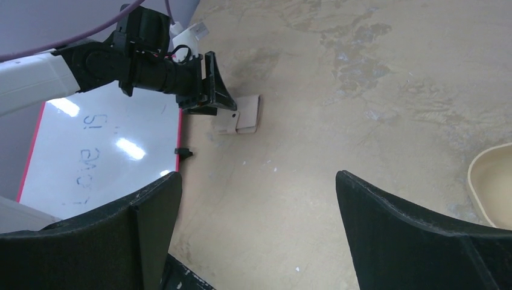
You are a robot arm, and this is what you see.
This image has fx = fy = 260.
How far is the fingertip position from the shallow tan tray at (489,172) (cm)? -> 31.5
